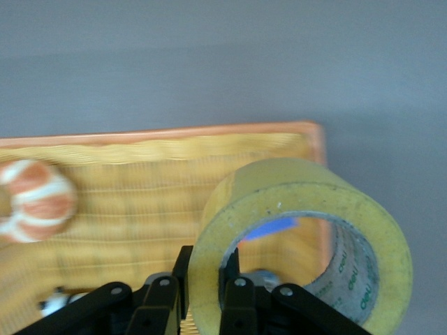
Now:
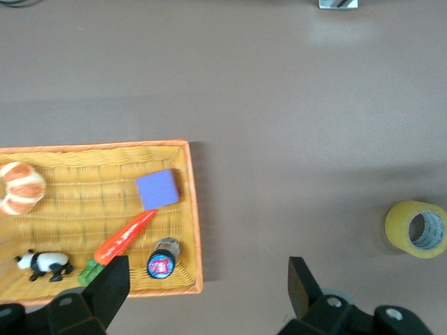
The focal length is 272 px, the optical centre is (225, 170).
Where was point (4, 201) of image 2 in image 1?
[12, 223]
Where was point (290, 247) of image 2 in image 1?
[433, 277]
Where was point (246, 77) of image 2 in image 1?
[392, 13]
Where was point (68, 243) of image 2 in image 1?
[112, 276]
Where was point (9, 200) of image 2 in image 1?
[21, 223]
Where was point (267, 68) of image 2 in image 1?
out of view
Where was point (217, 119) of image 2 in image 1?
[340, 85]
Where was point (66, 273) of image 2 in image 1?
hidden
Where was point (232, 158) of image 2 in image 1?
[359, 148]
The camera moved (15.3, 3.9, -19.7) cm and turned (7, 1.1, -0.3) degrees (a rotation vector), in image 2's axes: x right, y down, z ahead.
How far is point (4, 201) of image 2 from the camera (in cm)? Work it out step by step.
In image 1: (12, 223)
Lens distortion: small
Corrected for the turn = (12, 223) rotated by (-7, -1.1, 0.3) degrees = (-4, 258)
Parallax in y = 258 - 201 = 57 px
Pixels from centre = 258 - 170 = 88 px
Depth = (focal length · move down - pixels from centre · move ahead) / parallax = (272 · 3.9 - 88 · (-19.7)) / 57 = (1060.8 - (-1733.6)) / 57 = 2794.4 / 57 = 49.0 cm
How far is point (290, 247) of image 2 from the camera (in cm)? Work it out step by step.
In image 1: (433, 277)
Lens distortion: small
Corrected for the turn = (433, 277) rotated by (-7, -1.1, 0.3) degrees = (436, 317)
Parallax in x = 436 - 290 = 146 px
Pixels from centre = 436 - 225 = 211 px
Depth = (focal length · move right - pixels from centre · move ahead) / parallax = (272 · 15.3 - 211 · (-19.7)) / 146 = (4161.6 - (-4156.7)) / 146 = 8318.3 / 146 = 57.0 cm
